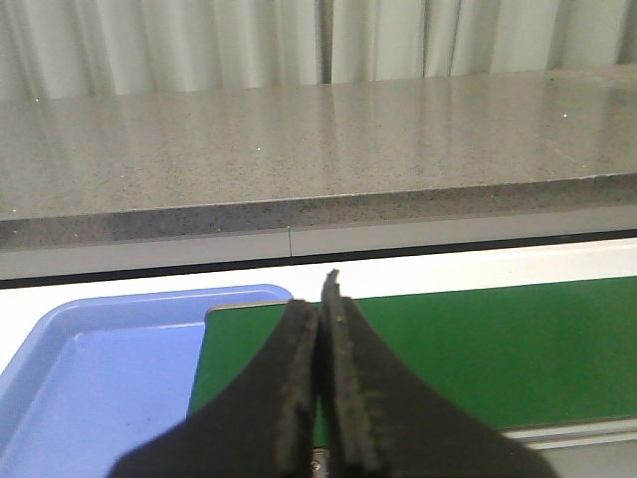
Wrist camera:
- Is the point at [2, 184] nearer than 0.4 m to the camera or not? Yes or no?
= no
- I need to know if the point at [120, 63] is closer than 0.77 m to the camera. Yes or no?
= no
- Distance of the point at [176, 270] from the lens? Measure in meters. Just the number.
= 0.628
- From this vantage point, how far off is the point at [336, 37]? Measure in meters. Just the number.
= 1.111
- how far is it the point at [120, 63] to the point at [336, 37]
Measure in meters. Just the number.
= 0.491
- Work out how far the point at [199, 44] is from the point at [475, 81]. Measure in meters. Just the number.
= 0.631
- Work out how far the point at [199, 44] is from the camera's viewpoint. Measure in meters. Just the number.
= 1.111
